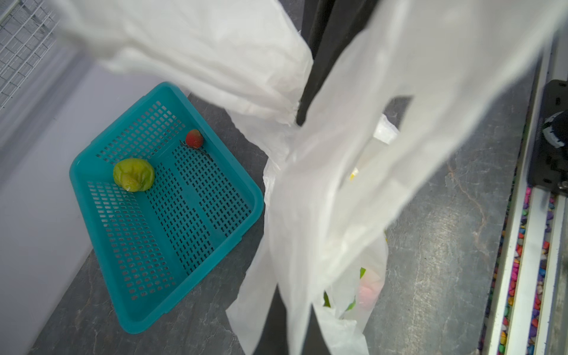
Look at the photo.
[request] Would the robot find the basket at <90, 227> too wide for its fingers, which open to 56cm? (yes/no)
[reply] no
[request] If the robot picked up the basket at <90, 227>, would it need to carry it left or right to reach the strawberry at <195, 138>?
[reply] right
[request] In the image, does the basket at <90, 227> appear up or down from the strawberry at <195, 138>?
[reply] down
